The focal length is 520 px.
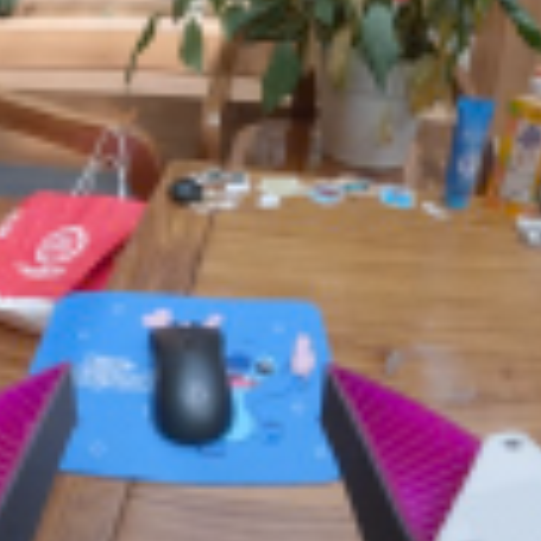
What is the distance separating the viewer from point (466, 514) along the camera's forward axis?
0.284 feet

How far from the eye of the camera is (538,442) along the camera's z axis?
0.39 metres

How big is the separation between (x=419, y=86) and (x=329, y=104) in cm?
21.1

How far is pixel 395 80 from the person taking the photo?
1025 mm

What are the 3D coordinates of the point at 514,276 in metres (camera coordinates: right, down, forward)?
(0.303, 0.018, 0.595)

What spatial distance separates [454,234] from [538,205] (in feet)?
0.64

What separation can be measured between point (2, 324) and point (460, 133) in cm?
69.1

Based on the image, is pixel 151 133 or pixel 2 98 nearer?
pixel 2 98

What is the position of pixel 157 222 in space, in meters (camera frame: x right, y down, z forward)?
(-0.135, -0.056, 0.615)

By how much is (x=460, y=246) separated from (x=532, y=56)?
138.1 centimetres

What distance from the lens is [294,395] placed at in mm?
423

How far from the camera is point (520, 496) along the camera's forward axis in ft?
0.29

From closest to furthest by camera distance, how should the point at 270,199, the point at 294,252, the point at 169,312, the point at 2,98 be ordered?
1. the point at 169,312
2. the point at 294,252
3. the point at 270,199
4. the point at 2,98

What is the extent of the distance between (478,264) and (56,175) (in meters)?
1.74

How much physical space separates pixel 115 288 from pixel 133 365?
0.11 metres

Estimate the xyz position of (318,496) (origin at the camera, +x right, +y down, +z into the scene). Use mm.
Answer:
(38, 164, 351)

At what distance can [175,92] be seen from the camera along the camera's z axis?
169.3 centimetres

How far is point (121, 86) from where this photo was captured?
1.71 meters

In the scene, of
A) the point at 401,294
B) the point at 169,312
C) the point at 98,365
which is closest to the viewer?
the point at 98,365

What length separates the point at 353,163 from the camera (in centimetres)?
115.7

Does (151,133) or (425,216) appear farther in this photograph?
(151,133)

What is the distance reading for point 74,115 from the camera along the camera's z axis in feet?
2.81

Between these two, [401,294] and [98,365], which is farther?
[401,294]
